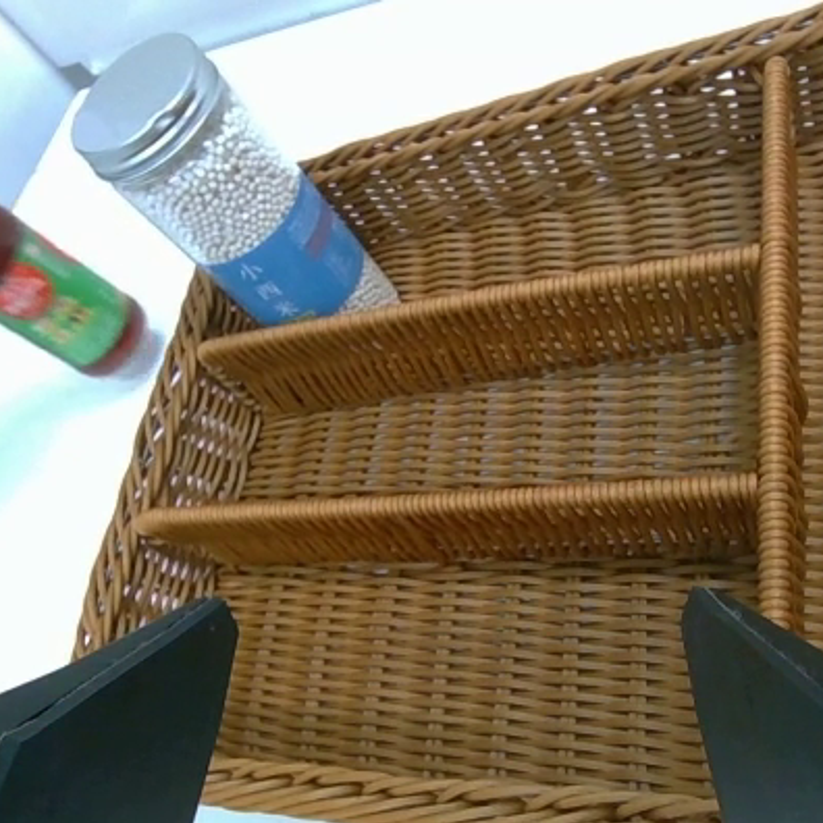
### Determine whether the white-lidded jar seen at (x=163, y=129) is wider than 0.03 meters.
yes

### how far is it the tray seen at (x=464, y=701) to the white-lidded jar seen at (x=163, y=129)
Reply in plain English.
Just about 0.227 meters.

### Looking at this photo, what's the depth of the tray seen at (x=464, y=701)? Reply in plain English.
Approximately 0.304 meters.

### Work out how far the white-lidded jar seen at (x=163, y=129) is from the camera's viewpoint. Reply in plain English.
About 0.276 meters.

